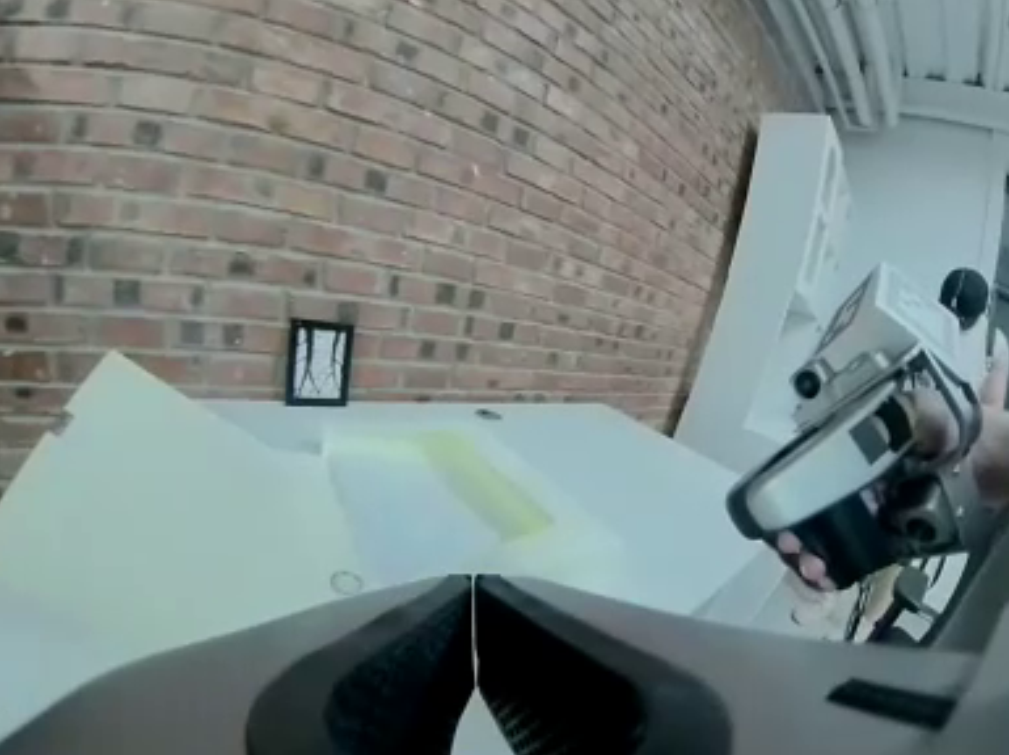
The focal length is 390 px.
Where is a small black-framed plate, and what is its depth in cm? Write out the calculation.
Position in the image: (321, 357)
Edges: (286, 361), (348, 365)
Apparent size = sqrt((348 - 286)**2 + (365 - 361)**2) = 62 px
Real size ~ 11.0 cm
Depth = focal length * real size / apparent size = 390 * 11.0 / 62 = 69.2 cm
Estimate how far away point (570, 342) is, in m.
1.034
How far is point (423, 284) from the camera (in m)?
0.752
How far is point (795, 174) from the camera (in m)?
1.061
